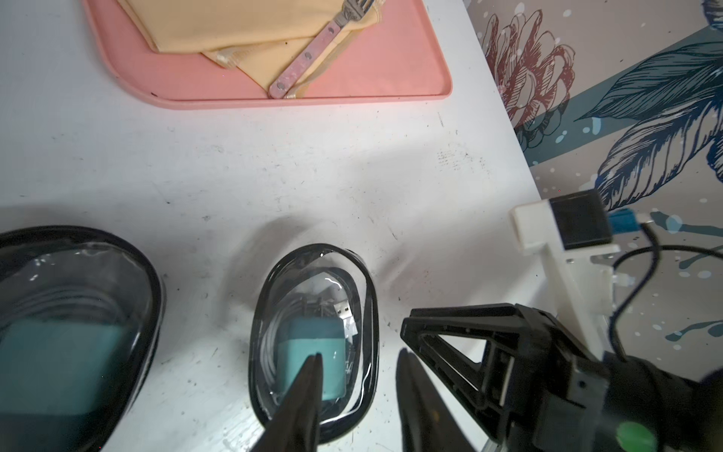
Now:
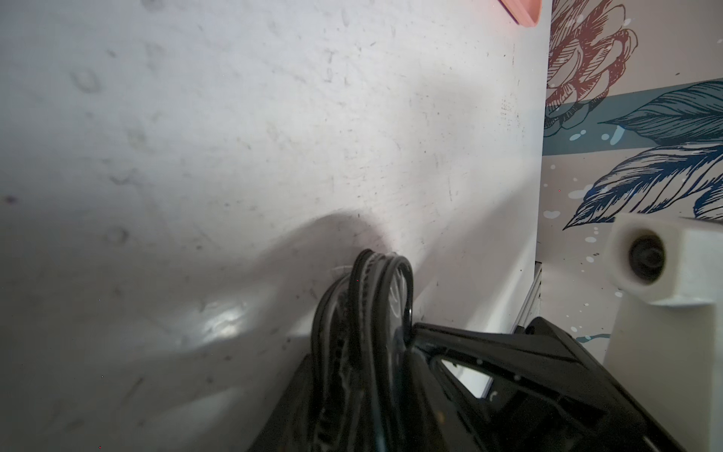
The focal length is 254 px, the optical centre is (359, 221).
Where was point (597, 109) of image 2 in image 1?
[567, 111]
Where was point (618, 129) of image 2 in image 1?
[594, 120]
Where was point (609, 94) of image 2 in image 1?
[571, 96]
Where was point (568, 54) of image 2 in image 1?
[521, 79]
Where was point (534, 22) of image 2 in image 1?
[447, 94]
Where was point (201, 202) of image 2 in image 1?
[229, 278]
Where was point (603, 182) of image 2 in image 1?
[605, 168]
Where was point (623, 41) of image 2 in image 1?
[561, 54]
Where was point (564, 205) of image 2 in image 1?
hidden
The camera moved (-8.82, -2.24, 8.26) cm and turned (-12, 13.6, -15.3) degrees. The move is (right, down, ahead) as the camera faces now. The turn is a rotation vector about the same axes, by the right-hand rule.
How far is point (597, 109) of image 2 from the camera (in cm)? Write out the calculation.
Match in image 1: (567, 111)
Lens distortion: small, but non-square pixels can throw off triangulation
Depth by eye ≈ 44.3 cm
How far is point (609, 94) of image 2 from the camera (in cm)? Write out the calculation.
Match in image 1: (571, 96)
Lens distortion: small, but non-square pixels can throw off triangulation
Depth by eye ≈ 42.9 cm
